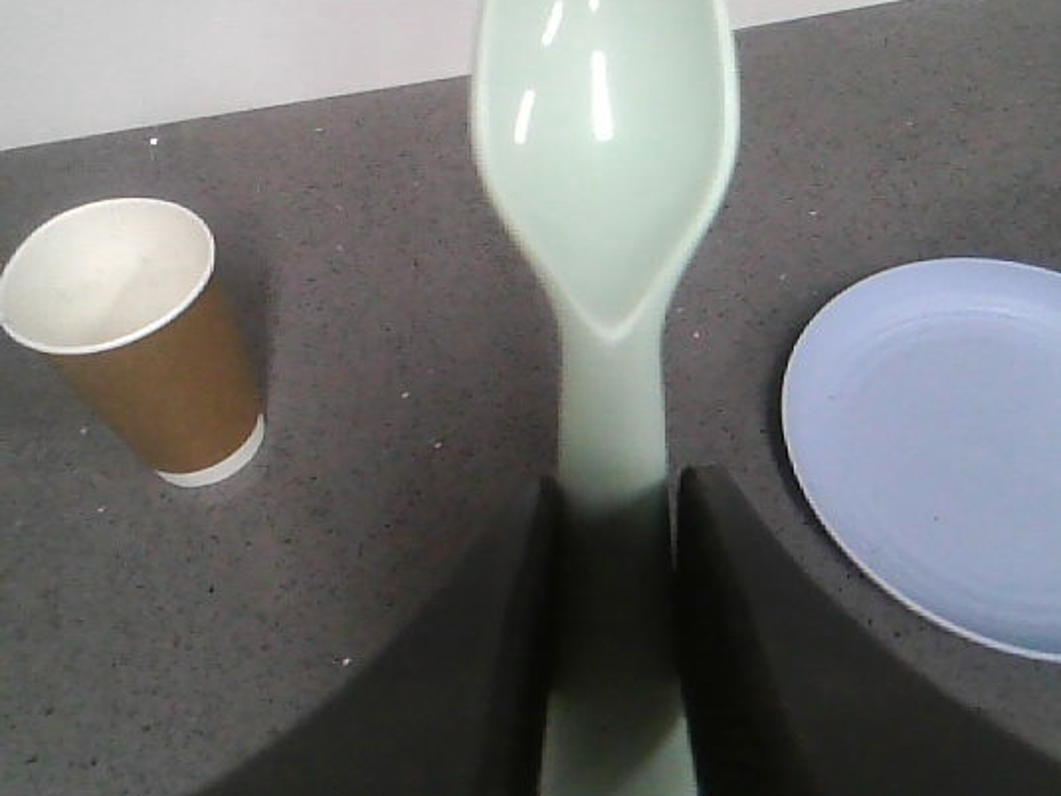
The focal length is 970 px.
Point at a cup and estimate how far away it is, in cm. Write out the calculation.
Pixel: (111, 294)
Edges: (47, 222), (263, 425)
Size in the image = sqrt((263 - 47)**2 + (425 - 222)**2) = 296 px
Physical size ~ 13.8 cm
Depth = focal length * physical size / size in the image = 970 * 13.8 / 296 = 45.2 cm
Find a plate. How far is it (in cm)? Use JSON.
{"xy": [1022, 454], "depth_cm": 48.8}
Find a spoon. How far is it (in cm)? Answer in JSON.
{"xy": [604, 88], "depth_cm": 13.5}
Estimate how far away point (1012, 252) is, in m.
0.59
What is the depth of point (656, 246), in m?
0.13
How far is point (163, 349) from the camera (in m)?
0.40
